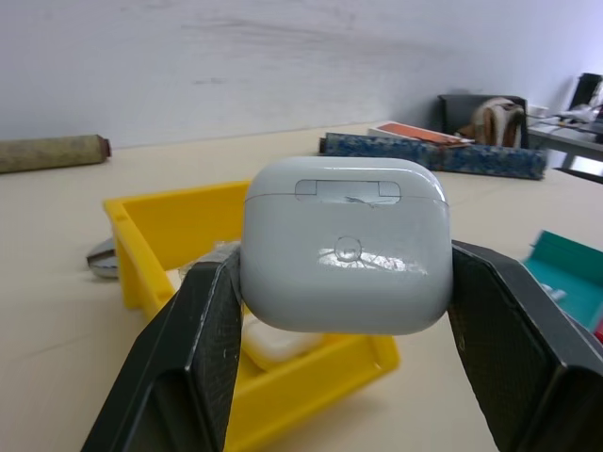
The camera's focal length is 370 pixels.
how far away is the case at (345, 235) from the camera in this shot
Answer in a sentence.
In camera coordinates, the case at (345, 235) has a depth of 3.6 in.
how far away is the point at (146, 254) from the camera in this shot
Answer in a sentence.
In camera coordinates, the point at (146, 254) has a depth of 8.9 in.
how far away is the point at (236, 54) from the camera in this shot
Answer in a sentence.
In camera coordinates, the point at (236, 54) has a depth of 29.0 in.
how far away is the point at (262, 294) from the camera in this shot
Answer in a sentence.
In camera coordinates, the point at (262, 294) has a depth of 3.5 in.
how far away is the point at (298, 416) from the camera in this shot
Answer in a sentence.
In camera coordinates, the point at (298, 416) has a depth of 7.3 in.
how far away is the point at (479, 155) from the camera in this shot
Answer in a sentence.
In camera coordinates, the point at (479, 155) has a depth of 27.1 in.
